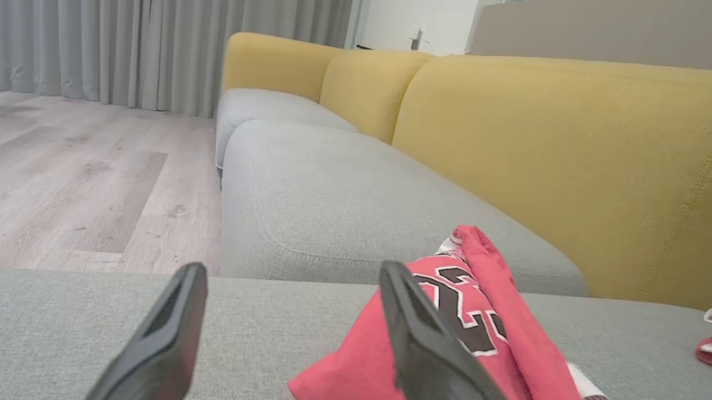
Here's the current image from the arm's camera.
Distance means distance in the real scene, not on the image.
[request] Please determine how far apart pixel <586, 33> and pixel <510, 10> are.
[reply] My estimate is 1.4 feet.
[request] Guess how far pixel <510, 10> is from the lens.
[reply] Maybe 5.6 feet.
[request] Out of pixel <14, 44> and pixel <511, 25>, which is closer in?
[reply] Pixel <511, 25> is nearer.
[request] Estimate the camera's range to pixel <329, 92>.
[reply] 8.5 feet.
[request] Give the depth of pixel <318, 238> relative to the camera.
[reply] The depth is 2.0 feet.
[request] Which is at less depth: pixel <586, 33> or pixel <571, 342>?
[reply] Pixel <571, 342> is closer.
[request] Estimate how far pixel <318, 238> lies from pixel <511, 25> in the physical scene.
[reply] Around 4.6 feet, point to point.
